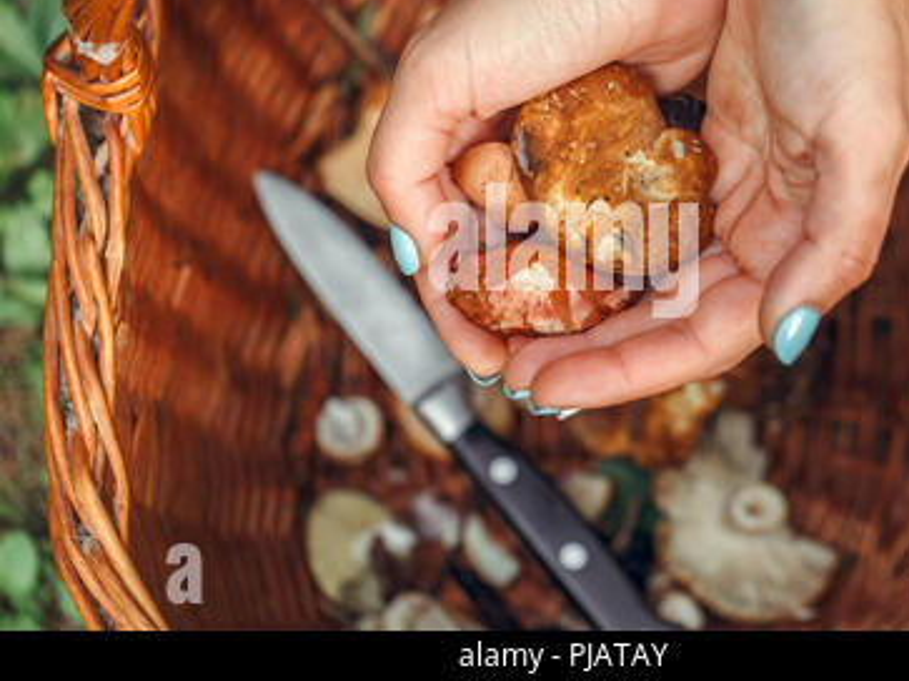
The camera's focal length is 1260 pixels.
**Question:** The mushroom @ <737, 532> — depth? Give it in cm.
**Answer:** 42.1 cm

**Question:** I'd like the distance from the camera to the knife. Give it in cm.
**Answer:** 41.5 cm

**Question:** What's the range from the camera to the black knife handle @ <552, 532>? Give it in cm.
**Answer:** 40.4 cm

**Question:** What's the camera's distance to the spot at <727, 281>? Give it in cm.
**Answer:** 36.7 cm

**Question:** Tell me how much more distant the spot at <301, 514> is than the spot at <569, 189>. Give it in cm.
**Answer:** 6.9 cm

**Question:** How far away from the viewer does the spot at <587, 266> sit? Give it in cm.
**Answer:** 36.9 cm

